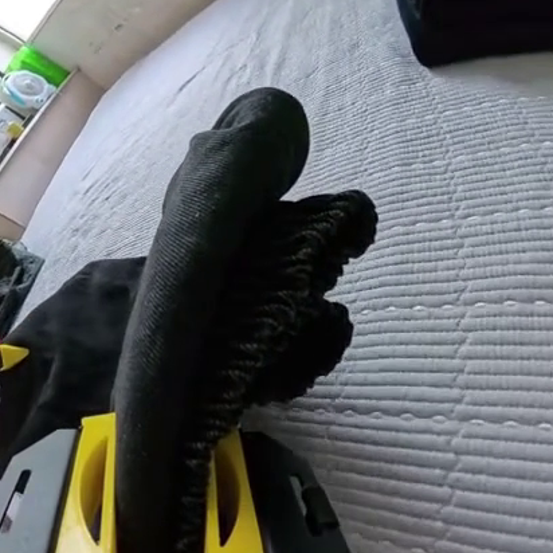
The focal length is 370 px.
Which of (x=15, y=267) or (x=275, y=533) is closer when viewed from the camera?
(x=275, y=533)

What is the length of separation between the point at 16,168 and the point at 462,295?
7.349ft

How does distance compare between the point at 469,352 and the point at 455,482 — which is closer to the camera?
the point at 455,482

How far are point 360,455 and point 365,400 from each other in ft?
0.122

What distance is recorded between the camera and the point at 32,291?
93.7cm

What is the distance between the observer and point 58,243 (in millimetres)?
1013

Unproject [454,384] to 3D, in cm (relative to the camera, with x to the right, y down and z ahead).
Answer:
(11.2, 5.7, 21.9)

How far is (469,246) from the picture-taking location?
0.898 feet

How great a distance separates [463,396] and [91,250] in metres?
0.754

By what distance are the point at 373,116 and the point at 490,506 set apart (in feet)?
1.336

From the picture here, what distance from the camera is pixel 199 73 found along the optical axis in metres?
1.069

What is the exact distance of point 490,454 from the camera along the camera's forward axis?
0.600ft

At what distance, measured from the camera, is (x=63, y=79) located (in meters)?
2.212

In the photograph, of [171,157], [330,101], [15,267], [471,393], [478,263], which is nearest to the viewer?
[471,393]

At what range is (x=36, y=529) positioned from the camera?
0.170 ft

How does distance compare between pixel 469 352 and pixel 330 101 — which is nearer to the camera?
pixel 469 352

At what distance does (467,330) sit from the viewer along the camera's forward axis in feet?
0.776

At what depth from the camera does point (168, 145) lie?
83.5cm

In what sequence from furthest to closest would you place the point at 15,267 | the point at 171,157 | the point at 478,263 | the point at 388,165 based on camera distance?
the point at 15,267 → the point at 171,157 → the point at 388,165 → the point at 478,263

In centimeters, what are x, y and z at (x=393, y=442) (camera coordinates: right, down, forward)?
(7.7, 9.4, 21.5)

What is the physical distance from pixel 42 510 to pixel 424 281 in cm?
27.5

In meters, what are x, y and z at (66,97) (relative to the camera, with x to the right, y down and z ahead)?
(-1.233, -1.277, 2.163)

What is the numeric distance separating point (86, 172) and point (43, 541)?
1522 mm
